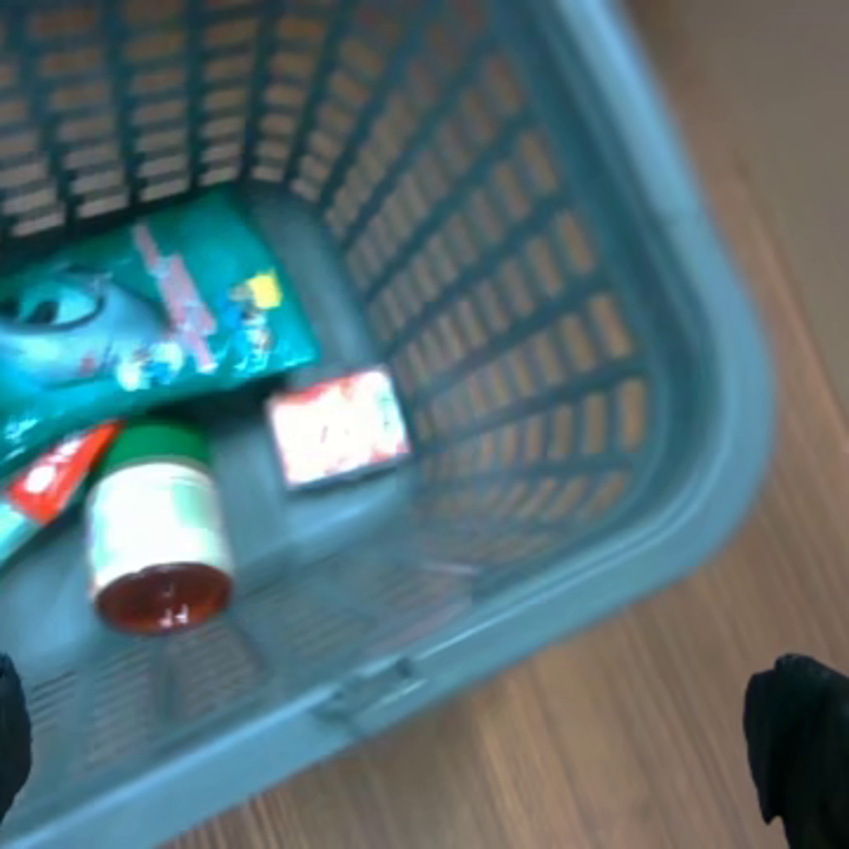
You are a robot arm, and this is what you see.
**Along the approach direction, how far is the green-lidded jar past the fingertips?
a) 130 millimetres
b) 213 millimetres**
b) 213 millimetres

**How far left or right should I steer the arm to line up with the green-lidded jar?
a) left by 108 millimetres
b) right by 108 millimetres**
a) left by 108 millimetres

